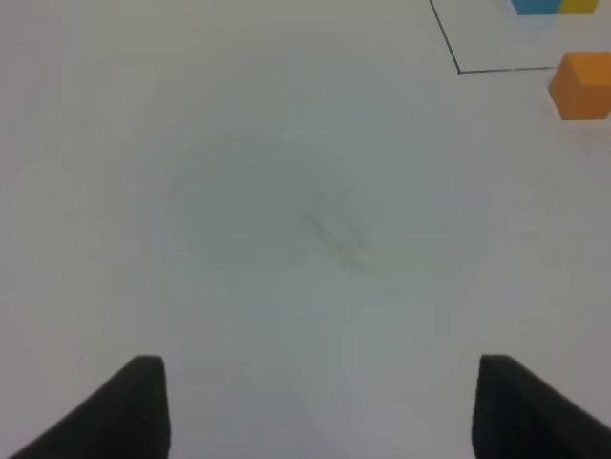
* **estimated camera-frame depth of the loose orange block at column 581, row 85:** 47.5 centimeters
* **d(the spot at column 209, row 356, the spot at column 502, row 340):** 18.9 centimeters
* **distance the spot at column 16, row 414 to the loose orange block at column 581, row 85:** 47.2 centimeters
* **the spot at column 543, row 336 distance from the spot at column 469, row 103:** 21.8 centimeters
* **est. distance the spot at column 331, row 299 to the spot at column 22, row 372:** 19.8 centimeters
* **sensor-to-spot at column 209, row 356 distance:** 36.8 centimeters
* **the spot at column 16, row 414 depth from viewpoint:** 34.4 centimeters
